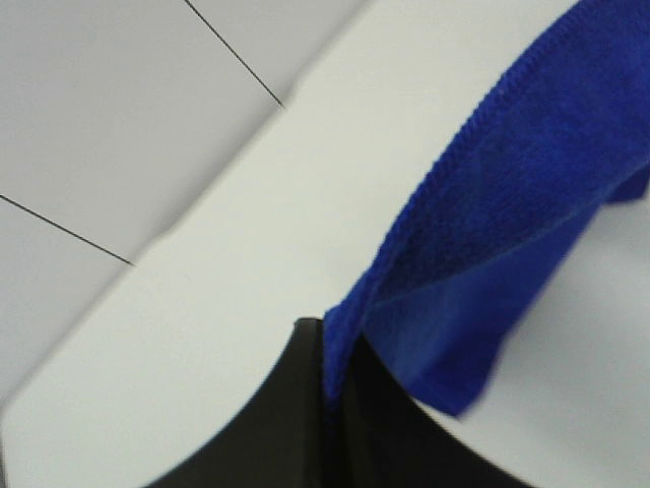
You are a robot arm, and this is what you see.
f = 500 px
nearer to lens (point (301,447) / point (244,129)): point (301,447)
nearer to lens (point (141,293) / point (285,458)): point (285,458)
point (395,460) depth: 6 centimetres
